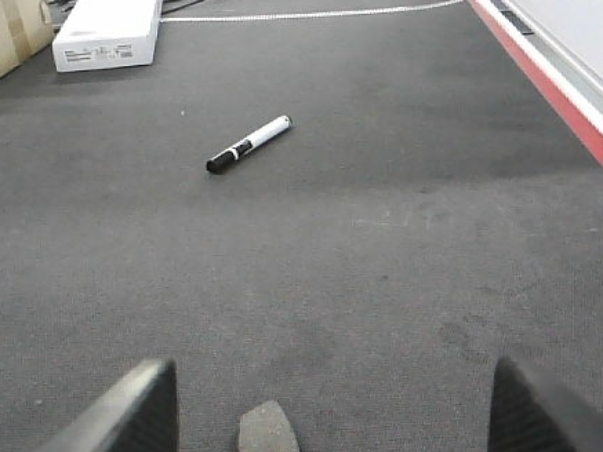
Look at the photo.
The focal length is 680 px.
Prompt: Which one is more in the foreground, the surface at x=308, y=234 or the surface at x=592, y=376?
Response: surface at x=592, y=376

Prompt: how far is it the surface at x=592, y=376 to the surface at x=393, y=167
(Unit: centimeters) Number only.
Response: 33.7

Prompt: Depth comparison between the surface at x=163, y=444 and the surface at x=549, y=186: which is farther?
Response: surface at x=549, y=186

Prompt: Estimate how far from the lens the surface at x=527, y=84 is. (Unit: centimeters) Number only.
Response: 88.9

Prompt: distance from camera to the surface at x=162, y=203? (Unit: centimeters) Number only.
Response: 66.6

